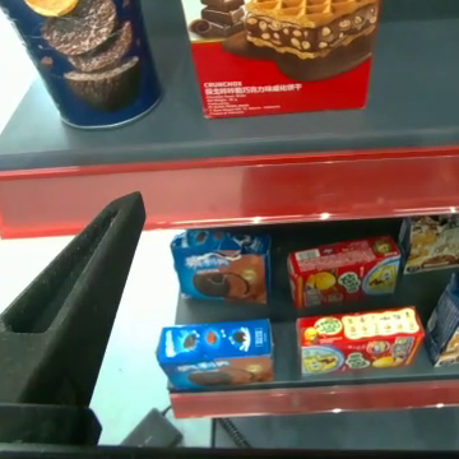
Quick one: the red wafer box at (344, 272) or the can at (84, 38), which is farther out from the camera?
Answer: red wafer box
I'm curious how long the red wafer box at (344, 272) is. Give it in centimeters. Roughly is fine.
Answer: 15
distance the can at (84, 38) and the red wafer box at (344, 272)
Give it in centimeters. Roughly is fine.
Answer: 44
